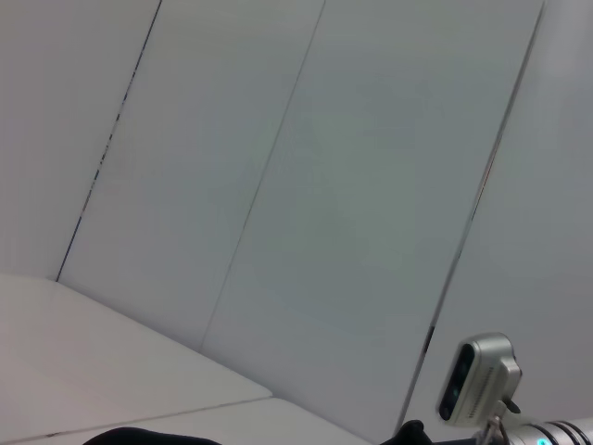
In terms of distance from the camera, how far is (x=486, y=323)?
0.832m

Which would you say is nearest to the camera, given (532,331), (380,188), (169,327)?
(532,331)

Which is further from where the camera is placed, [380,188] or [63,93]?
[63,93]

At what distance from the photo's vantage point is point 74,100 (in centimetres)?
110.3

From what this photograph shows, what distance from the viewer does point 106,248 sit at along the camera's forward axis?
1159 mm

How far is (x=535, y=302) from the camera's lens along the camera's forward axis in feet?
2.655

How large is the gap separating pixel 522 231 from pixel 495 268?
0.066 m

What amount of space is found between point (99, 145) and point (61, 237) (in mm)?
206

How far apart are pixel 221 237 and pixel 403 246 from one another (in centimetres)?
34.1

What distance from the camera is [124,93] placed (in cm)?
119.6

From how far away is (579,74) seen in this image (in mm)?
828

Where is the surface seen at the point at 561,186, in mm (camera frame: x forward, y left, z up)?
(816, -388, 57)

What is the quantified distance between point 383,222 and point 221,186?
0.323 meters

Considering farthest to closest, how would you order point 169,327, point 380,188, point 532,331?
point 169,327
point 380,188
point 532,331

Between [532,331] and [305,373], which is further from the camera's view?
[305,373]

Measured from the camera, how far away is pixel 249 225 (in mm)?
1026

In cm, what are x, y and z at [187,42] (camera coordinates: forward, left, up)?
(114.9, 20.7, 37.3)

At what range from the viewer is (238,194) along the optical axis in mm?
1047

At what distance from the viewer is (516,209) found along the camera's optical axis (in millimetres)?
837

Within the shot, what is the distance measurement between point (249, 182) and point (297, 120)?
0.470ft

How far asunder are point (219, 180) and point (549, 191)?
0.567m

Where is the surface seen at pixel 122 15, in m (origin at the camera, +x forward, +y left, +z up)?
(1.142, 0.334, 0.423)

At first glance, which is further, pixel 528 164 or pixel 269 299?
pixel 269 299
